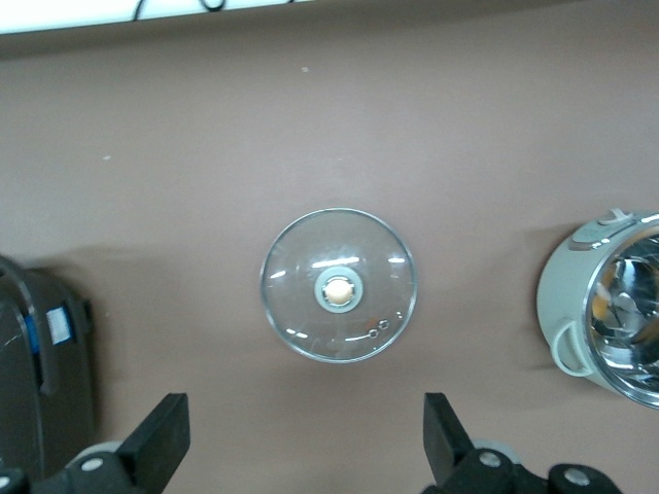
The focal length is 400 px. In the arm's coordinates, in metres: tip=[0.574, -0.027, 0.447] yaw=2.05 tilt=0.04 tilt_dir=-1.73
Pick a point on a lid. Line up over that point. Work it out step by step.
Lid: pixel (337, 273)
Going straight down, the gripper lands at: (335, 273)
Error right in the picture ≈ 0.003 m
Error up in the picture ≈ 0.001 m
Picture right, in the arm's axes = (cos(yaw), sin(yaw)) = (cos(2.05), sin(2.05)) = (-0.461, 0.887)
Picture up, in the arm's axes = (-sin(yaw), cos(yaw)) = (-0.887, -0.461)
Move = error right * picture right + error up * picture up = 0.003 * (-0.461, 0.887) + 0.001 * (-0.887, -0.461) = (-0.002, 0.002) m
New position = tip + move = (0.574, -0.027) + (-0.002, 0.002) = (0.572, -0.025) m
Length of the move = sqrt((-0.002)^2 + 0.002^2) = 0.003 m
Lined up before the move (within 0.02 m)? 0.003 < 0.02, so yes
